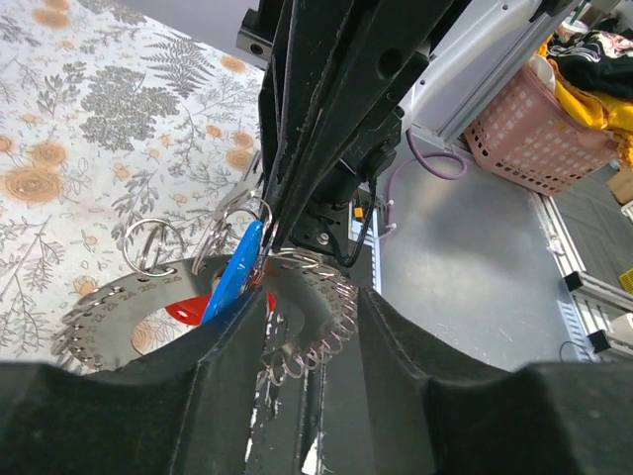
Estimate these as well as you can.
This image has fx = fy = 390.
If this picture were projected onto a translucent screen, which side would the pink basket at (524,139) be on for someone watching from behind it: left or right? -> Left
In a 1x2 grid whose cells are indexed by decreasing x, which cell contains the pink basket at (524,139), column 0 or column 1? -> Column 0
